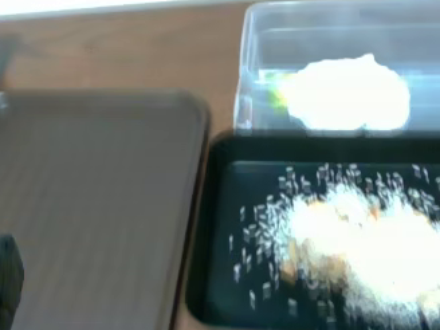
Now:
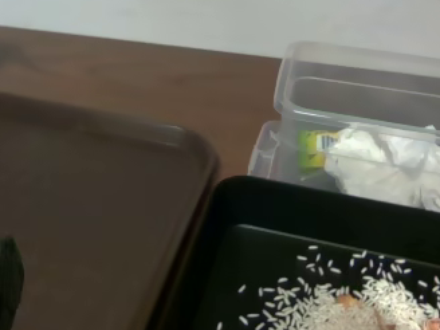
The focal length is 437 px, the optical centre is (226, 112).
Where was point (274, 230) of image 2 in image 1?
[259, 161]
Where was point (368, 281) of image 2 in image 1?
[330, 186]
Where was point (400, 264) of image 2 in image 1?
[353, 169]
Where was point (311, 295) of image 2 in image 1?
[291, 205]
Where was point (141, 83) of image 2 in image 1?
[132, 50]
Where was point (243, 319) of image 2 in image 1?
[246, 230]
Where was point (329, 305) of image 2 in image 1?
[303, 209]
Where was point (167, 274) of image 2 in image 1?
[188, 210]
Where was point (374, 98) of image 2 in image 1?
[324, 38]
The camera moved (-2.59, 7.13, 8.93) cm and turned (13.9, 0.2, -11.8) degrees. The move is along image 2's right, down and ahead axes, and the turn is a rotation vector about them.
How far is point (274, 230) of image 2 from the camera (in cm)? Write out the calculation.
Match in image 1: (259, 161)
Lens distortion: small
Without the rotation = (259, 161) rotated by (-13.9, -0.2, 11.8) degrees = (237, 279)
Disparity in y = 279 - 230 = 49 px
Pixels from centre = 279 - 112 = 167 px
Depth = (focal length * move down - pixels from centre * move ahead) / disparity = (437 * 7.13 - 167 * 8.93) / 49 = (3115.81 - 1491.31) / 49 = 1624.5 / 49 = 33.2 cm
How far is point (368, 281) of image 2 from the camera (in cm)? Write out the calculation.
Match in image 1: (330, 186)
Lens distortion: small
Without the rotation = (330, 186) rotated by (-13.9, -0.2, 11.8) degrees = (307, 323)
Disparity in x = 307 - 368 = -61 px
Pixels from centre = 307 - 226 = 81 px
Depth = (focal length * move right - pixels from centre * move ahead) / disparity = (437 * (-2.59) - 81 * 8.93) / (-61) = (-1131.83 - 723.33) / (-61) = -1855.16 / (-61) = 30.4 cm
